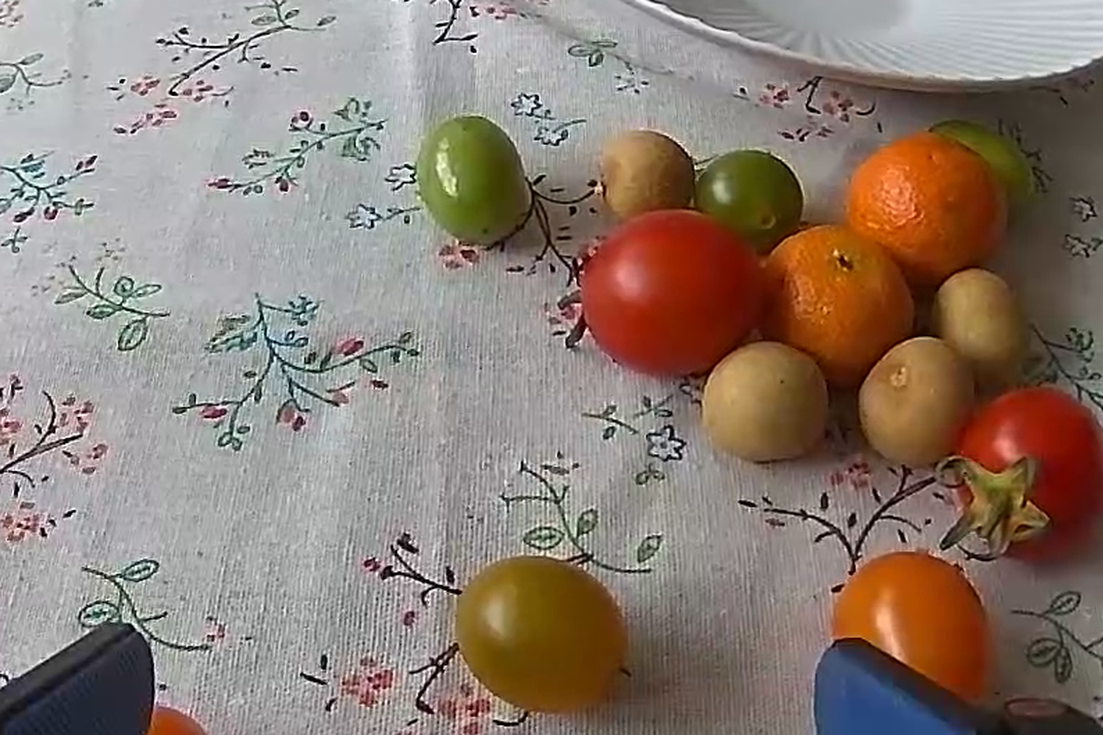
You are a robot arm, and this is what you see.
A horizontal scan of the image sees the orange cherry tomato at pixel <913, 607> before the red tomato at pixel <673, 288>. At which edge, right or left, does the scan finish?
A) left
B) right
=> A) left
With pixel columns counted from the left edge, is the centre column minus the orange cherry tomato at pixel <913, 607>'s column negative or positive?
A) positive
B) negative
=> B) negative
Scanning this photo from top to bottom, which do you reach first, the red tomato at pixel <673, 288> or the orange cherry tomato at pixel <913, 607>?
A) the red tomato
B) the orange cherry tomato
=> A) the red tomato
